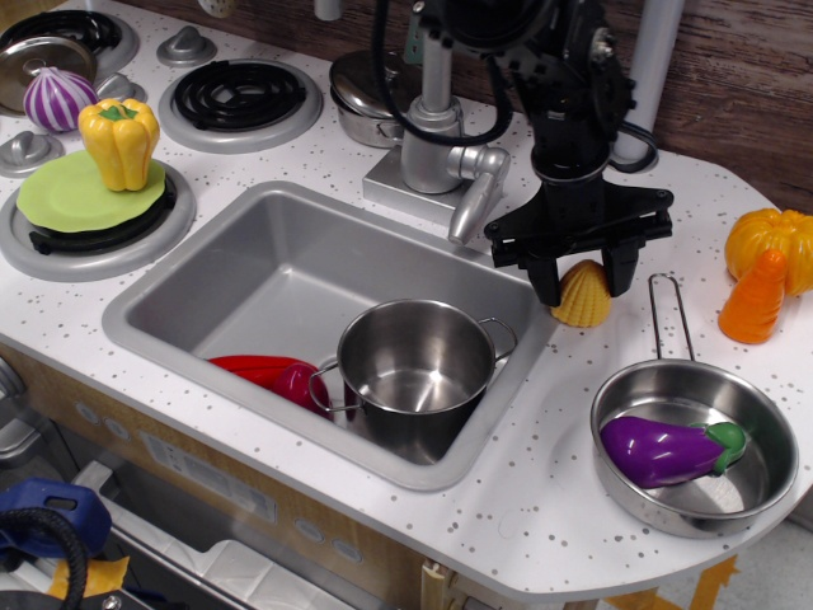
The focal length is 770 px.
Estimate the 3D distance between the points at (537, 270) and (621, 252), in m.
0.048
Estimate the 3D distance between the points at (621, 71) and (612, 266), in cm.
12.7
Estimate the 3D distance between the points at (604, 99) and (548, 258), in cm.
10.8
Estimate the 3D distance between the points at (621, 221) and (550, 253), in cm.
4.3
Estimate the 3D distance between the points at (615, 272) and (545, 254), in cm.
4.4
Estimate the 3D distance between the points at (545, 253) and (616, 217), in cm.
4.4
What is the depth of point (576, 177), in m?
0.385
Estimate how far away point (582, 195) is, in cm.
40.6
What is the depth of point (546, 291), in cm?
46.0
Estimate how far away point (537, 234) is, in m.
0.430
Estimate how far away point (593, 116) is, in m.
0.371
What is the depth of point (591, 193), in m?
0.406
